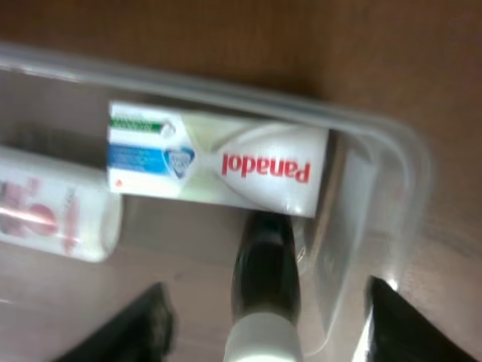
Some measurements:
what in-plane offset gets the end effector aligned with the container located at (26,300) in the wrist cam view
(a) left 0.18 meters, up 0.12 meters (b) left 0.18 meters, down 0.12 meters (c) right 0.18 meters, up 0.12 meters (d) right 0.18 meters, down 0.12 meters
b
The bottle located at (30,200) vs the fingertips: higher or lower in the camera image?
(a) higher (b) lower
a
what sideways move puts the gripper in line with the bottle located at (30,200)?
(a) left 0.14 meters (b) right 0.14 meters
a
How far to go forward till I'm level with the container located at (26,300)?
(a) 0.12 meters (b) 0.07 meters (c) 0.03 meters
a
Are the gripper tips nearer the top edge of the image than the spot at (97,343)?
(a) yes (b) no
a
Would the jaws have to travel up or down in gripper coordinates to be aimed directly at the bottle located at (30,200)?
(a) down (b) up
a
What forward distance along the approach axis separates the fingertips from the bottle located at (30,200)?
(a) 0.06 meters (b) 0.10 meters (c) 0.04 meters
b
